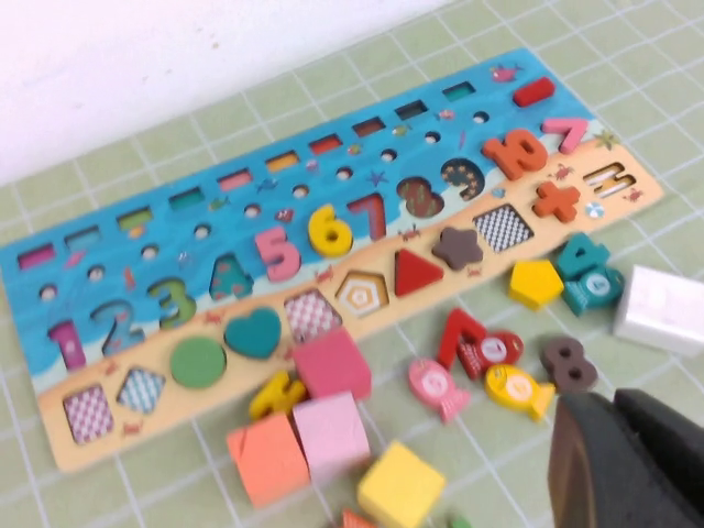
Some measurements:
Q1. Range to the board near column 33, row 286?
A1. 45.3cm or so.

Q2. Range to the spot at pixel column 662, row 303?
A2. 41.8cm or so.

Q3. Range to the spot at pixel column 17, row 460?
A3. 39.7cm or so.

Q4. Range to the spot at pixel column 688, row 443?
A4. 9.3cm or so.

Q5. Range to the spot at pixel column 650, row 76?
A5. 55.8cm or so.

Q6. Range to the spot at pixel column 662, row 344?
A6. 42.0cm or so.

